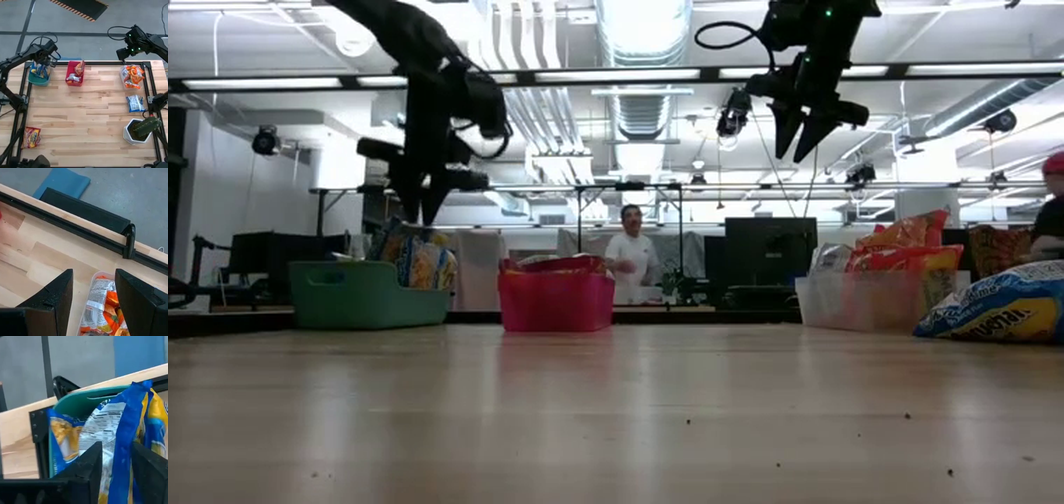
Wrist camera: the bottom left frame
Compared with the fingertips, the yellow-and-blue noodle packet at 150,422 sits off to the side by 3.3 cm to the right.
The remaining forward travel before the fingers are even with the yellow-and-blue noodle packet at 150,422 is 3.2 cm.
